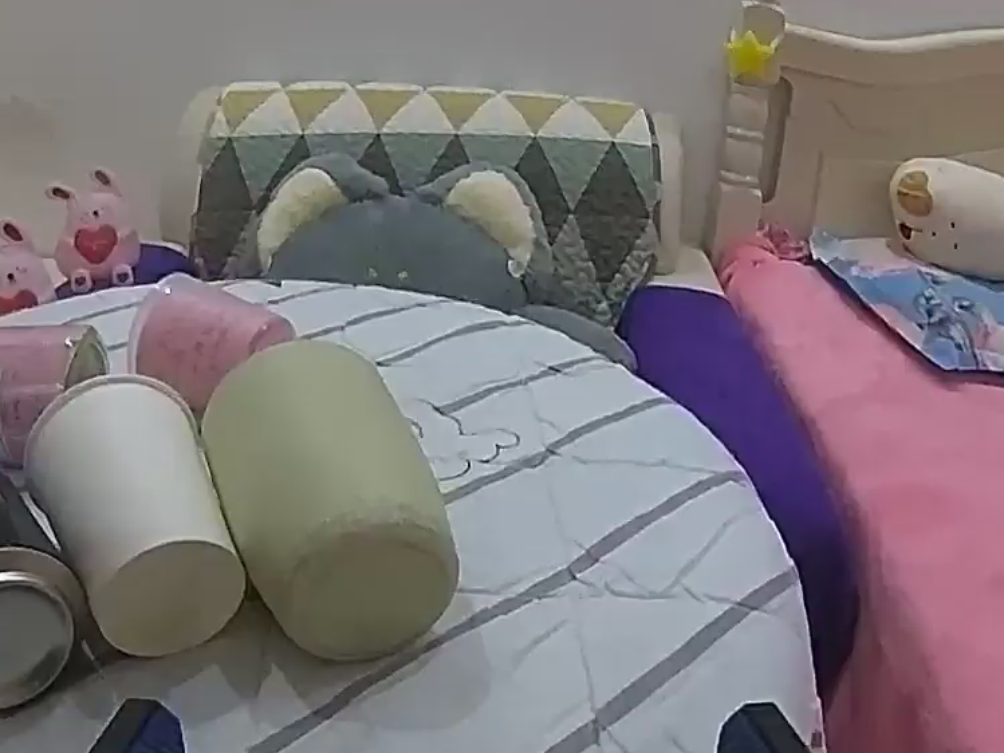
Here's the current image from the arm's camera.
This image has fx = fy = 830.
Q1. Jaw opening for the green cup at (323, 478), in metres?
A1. 0.068

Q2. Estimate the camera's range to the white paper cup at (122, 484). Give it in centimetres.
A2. 26.1

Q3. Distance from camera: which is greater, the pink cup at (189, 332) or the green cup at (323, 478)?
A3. pink cup

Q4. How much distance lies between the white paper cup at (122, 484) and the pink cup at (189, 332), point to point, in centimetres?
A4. 14.9

